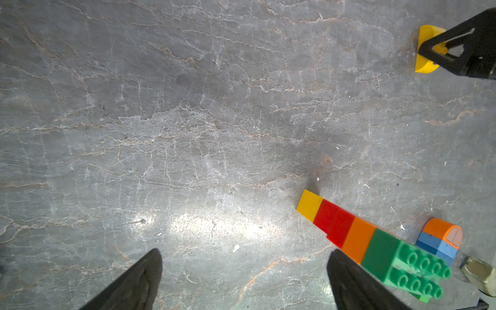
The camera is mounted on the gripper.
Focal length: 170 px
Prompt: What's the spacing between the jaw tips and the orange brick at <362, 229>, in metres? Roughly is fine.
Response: About 0.11 m

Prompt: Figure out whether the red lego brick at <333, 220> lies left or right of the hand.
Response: Right

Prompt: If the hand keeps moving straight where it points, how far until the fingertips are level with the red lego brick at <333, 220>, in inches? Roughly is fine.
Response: About 3 in

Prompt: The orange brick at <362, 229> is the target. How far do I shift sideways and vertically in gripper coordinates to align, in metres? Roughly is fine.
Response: 0.10 m right, 0.03 m down

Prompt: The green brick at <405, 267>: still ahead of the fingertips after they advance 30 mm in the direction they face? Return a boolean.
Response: False

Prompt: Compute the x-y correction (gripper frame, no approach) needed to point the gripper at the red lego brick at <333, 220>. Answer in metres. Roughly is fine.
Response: 0.09 m right, 0.05 m down

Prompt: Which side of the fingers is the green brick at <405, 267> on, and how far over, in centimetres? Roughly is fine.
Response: 11 cm right

